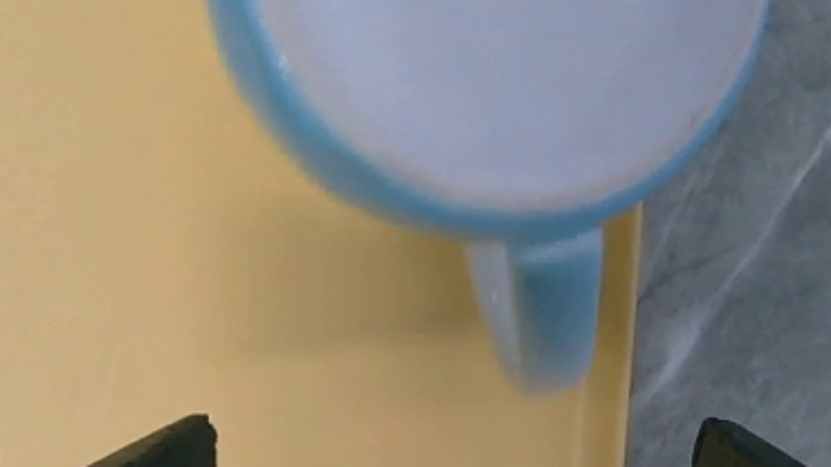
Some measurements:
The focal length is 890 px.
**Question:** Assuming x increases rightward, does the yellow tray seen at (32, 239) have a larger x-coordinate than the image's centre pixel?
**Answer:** no

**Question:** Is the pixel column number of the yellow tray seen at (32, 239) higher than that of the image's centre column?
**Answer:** no

